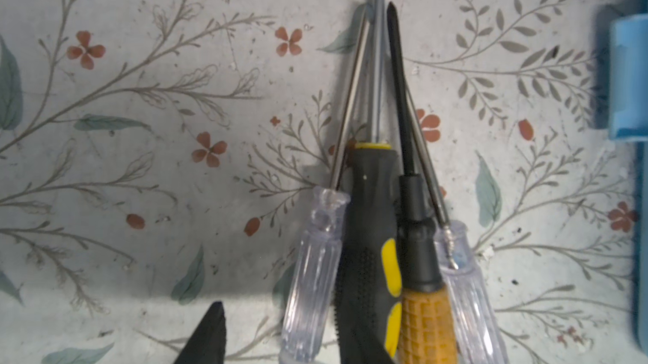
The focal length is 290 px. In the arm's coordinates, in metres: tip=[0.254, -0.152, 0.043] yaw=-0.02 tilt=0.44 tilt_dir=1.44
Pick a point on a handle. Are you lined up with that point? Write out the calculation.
Handle: at (370, 284)
Where the gripper would land: (274, 274)
Offset right in the picture ≈ 0.035 m
Offset up in the picture ≈ 0.006 m, ignoring height (the point only appears below the landing spot because of the viewpoint)
Picture right, in the arm's axes = (cos(yaw), sin(yaw)) = (cos(-0.02), sin(-0.02)) = (1.000, -0.020)
Picture up, in the arm's axes = (-sin(yaw), cos(yaw)) = (0.020, 1.000)
Move = offset right × picture right + offset up × picture up = 0.035 × (1.000, -0.020) + 0.006 × (0.020, 1.000) = (0.035, 0.005) m
Target = tip + move = (0.254, -0.152) + (0.035, 0.005) = (0.289, -0.147) m
Length of the move = √(0.035² + 0.005²) = 0.035 m
Lined up (within 0.02 m)? 0.035 ≥ 0.02, so no
